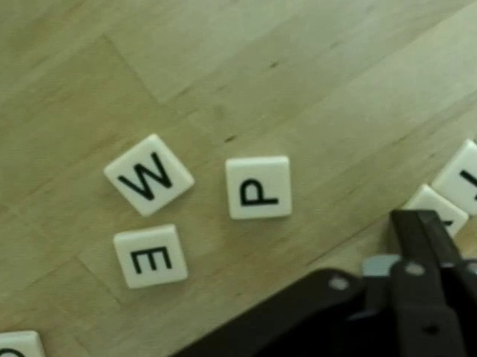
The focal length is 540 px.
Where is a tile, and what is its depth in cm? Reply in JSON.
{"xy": [147, 174], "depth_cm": 15.5}
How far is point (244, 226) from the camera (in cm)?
16.9
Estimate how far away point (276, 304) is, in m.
0.112
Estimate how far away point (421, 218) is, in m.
0.158
